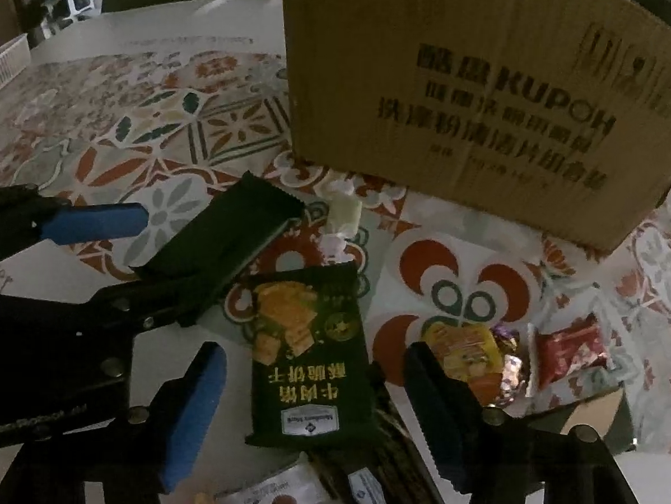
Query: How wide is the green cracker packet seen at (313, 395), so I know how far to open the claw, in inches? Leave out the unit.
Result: 1.8
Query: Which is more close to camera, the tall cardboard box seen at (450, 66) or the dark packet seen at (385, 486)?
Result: dark packet
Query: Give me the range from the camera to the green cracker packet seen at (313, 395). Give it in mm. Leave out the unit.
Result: 120
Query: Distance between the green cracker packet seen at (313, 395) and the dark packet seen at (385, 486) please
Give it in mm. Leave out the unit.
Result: 46
